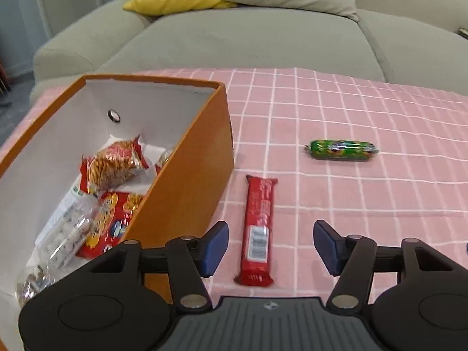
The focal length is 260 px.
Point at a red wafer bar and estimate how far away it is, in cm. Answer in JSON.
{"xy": [258, 228], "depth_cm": 23.6}
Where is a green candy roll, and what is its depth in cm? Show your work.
Position in the image: (341, 150)
Endpoints: (305, 148), (377, 151)
Apparent size = √((377 − 305)² + (151 − 148)²) = 72 px
Actual size ≈ 9.2 cm
Distance from the camera = focal length × actual size / apparent size = 260 × 9.2 / 72 = 33.2 cm
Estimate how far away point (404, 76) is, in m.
0.496
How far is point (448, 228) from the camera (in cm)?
24.7
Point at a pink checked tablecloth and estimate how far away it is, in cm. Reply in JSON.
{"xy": [407, 148], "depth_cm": 33.0}
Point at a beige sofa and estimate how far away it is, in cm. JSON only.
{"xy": [269, 34], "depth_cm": 56.3}
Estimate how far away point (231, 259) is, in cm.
23.0
